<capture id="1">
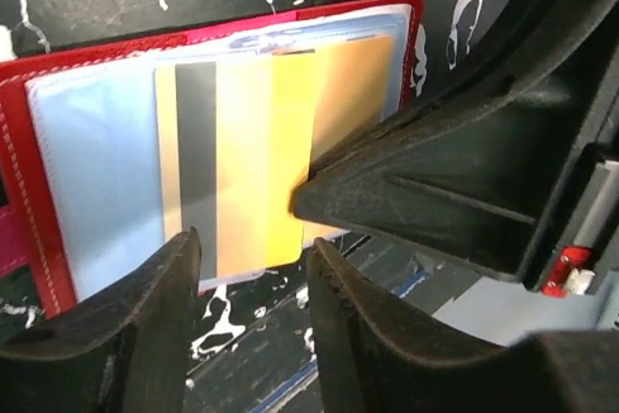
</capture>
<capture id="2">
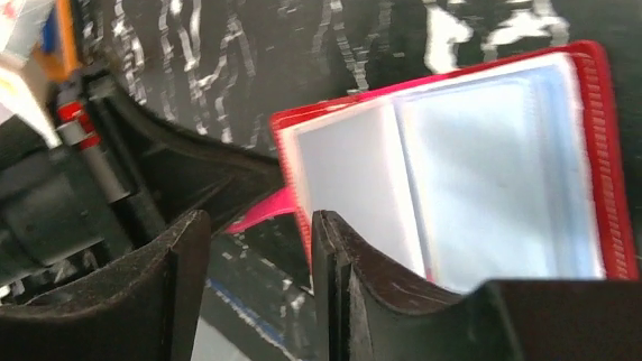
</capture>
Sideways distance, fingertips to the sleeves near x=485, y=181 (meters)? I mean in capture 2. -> About 0.10 meters right.
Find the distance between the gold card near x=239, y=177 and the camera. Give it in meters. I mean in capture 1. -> Its depth is about 0.17 meters.
